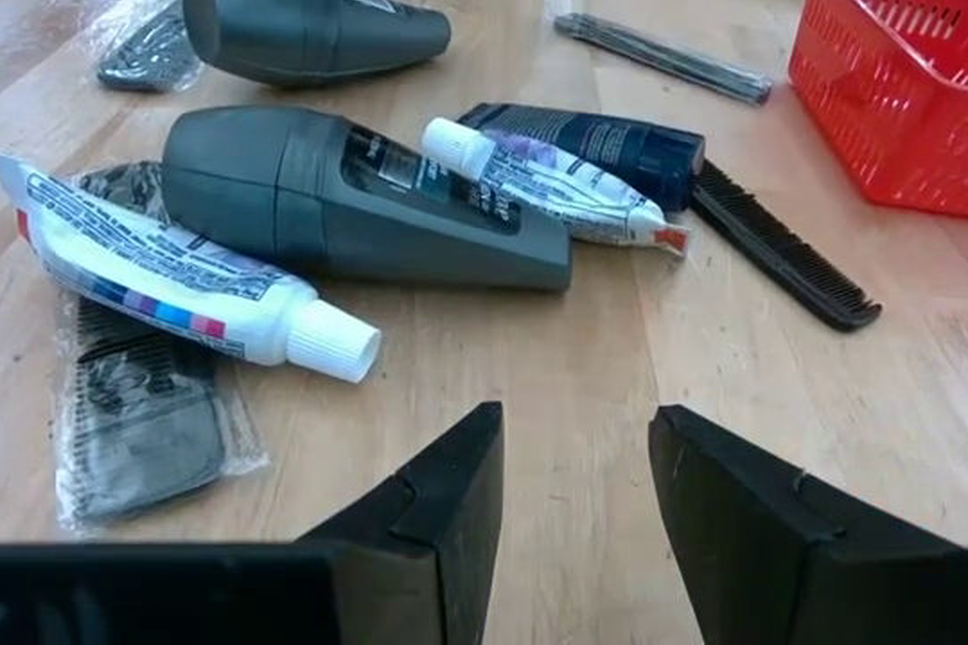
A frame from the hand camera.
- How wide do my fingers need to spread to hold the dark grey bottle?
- 0.039m
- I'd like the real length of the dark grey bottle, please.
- 0.111m
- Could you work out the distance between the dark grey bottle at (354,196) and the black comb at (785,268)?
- 0.145m
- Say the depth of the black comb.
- 0.204m
